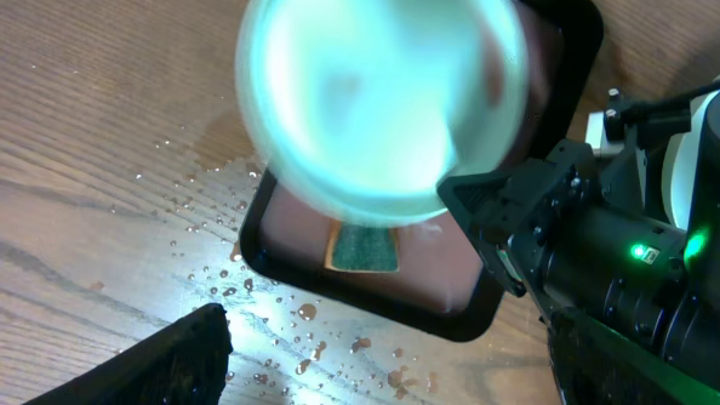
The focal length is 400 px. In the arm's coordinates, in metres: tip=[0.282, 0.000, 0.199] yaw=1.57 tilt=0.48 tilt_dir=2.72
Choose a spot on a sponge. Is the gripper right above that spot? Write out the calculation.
Sponge: pixel (363, 247)
Spot straight below the gripper: (333, 226)
Error right in the image ≈ 0.021 m
Error up in the image ≈ -0.015 m
Image right, in the arm's axes = (cos(yaw), sin(yaw)) = (cos(1.57), sin(1.57)) = (0.001, 1.000)
Image up, in the arm's axes = (-sin(yaw), cos(yaw)) = (-1.000, 0.001)
Move = error right · image right + error up · image up = 0.021 · (0.001, 1.000) + (-0.015) · (-1.000, 0.001) = (0.015, 0.021) m
Target = tip + move = (0.282, 0.000) + (0.015, 0.021) = (0.297, 0.021) m
Distance to move = √(0.015² + 0.021²) = 0.026 m
Lined up (within 0.02 m)? 0.026 ≥ 0.02, so no
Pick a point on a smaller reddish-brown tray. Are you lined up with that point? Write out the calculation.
Smaller reddish-brown tray: pixel (423, 266)
Spot straight below the gripper: (333, 226)
Error right in the image ≈ 0.071 m
Error up in the image ≈ -0.033 m
Image right, in the arm's axes = (cos(yaw), sin(yaw)) = (cos(1.57), sin(1.57)) = (0.001, 1.000)
Image up, in the arm's axes = (-sin(yaw), cos(yaw)) = (-1.000, 0.001)
Move = error right · image right + error up · image up = 0.071 · (0.001, 1.000) + (-0.033) · (-1.000, 0.001) = (0.033, 0.071) m
Target = tip + move = (0.282, 0.000) + (0.033, 0.071) = (0.315, 0.071) m
Distance to move = √(0.033² + 0.071²) = 0.078 m
Lined up (within 0.02 m)? 0.078 ≥ 0.02, so no
